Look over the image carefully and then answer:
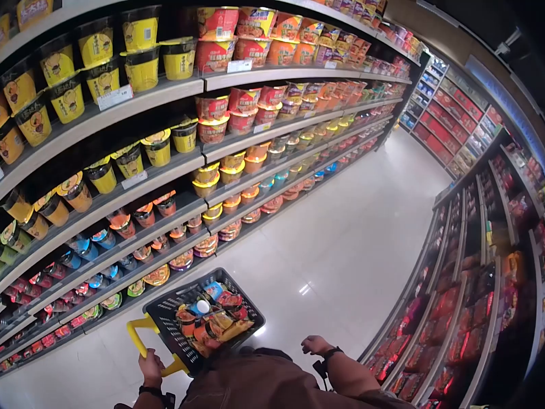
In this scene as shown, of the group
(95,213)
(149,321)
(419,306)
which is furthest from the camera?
(419,306)

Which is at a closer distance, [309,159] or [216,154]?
[216,154]

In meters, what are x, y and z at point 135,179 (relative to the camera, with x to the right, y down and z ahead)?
(-0.436, -0.085, 0.564)

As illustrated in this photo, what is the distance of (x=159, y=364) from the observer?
42.6cm

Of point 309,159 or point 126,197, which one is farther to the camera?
point 309,159

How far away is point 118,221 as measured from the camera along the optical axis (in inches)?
25.13

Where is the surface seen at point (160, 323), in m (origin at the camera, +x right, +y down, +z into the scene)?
(-0.468, 0.514, 0.700)

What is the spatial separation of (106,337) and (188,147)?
4.177ft

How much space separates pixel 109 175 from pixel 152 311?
575mm

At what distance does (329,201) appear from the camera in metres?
1.955

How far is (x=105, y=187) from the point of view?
1.648 feet

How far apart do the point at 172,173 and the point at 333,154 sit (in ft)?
4.953

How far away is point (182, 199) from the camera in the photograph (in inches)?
34.52

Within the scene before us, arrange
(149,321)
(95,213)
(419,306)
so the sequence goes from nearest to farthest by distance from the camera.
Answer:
(95,213) < (149,321) < (419,306)

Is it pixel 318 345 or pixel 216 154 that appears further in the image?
pixel 216 154

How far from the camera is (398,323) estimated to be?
50.94 inches

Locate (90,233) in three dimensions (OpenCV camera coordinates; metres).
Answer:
(-0.676, 0.106, 0.561)

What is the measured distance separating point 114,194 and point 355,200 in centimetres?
204.8

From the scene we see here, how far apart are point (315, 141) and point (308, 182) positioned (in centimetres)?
47.5

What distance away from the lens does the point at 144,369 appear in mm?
370

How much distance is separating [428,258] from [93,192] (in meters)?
2.715

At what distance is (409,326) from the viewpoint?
1.158 metres

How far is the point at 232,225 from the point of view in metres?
1.313
